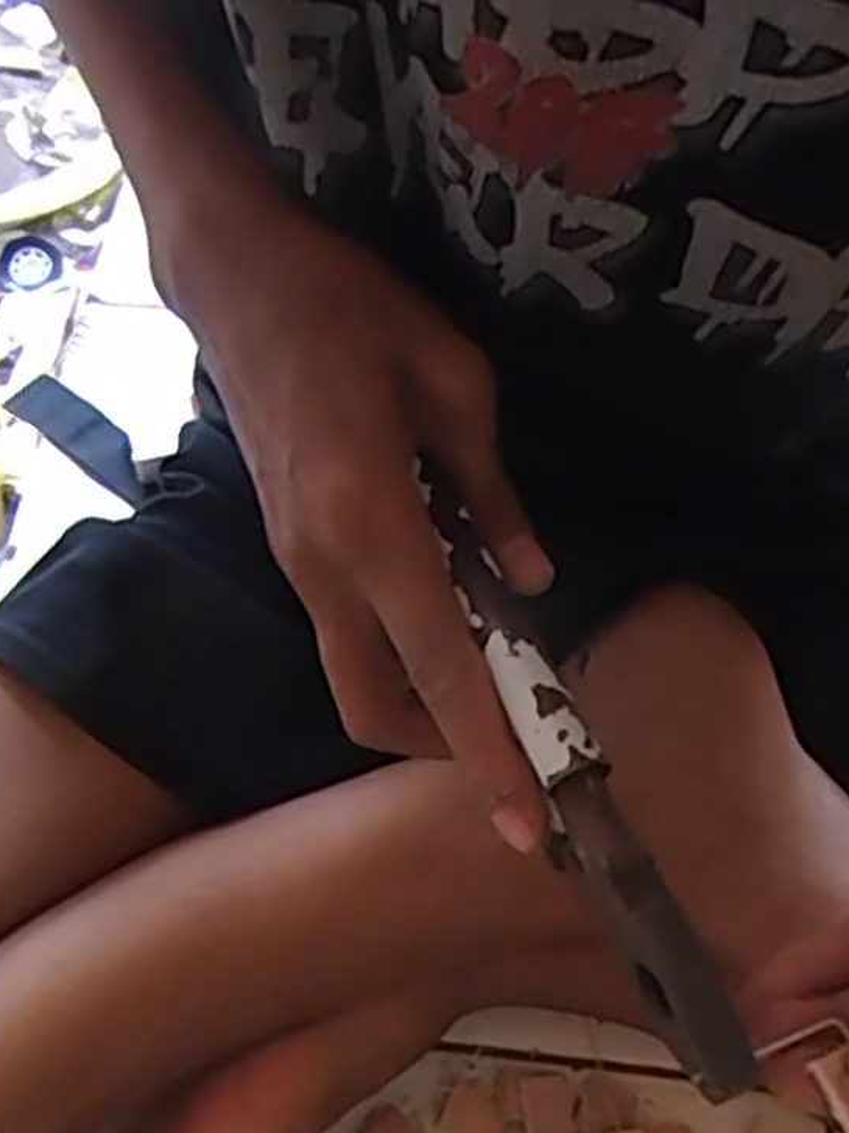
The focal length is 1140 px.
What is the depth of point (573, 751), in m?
0.266
